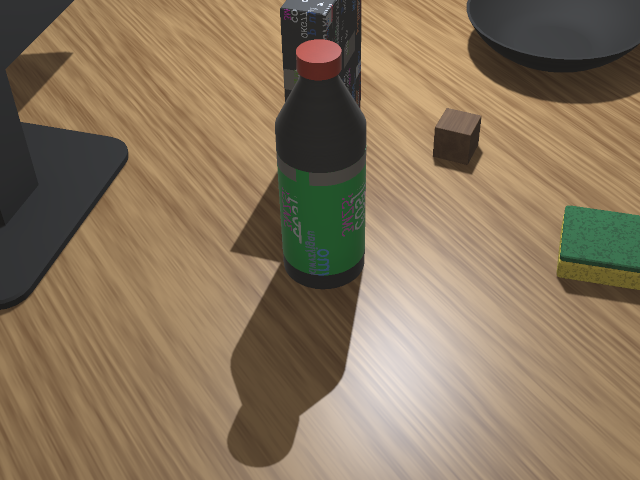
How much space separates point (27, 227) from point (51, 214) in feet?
0.07

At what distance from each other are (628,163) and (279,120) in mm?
351

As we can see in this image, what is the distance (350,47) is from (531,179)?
0.19 metres

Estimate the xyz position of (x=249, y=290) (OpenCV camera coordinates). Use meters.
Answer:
(-0.054, 0.039, 0.718)

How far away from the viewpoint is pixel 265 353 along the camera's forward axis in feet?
2.20

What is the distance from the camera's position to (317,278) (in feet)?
2.33

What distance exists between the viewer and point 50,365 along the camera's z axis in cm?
66.7

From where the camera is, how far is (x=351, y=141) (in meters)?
0.63

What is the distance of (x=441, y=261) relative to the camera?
0.74 metres

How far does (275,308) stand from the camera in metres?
0.70

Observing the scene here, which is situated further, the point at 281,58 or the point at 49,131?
the point at 281,58

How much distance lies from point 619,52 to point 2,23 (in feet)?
1.82

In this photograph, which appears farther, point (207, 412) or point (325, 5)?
point (325, 5)

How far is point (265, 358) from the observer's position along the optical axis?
0.67 meters

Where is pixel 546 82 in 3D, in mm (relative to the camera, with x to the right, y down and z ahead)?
(224, -156, 923)

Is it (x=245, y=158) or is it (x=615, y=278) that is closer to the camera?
(x=615, y=278)

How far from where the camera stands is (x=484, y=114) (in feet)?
2.90
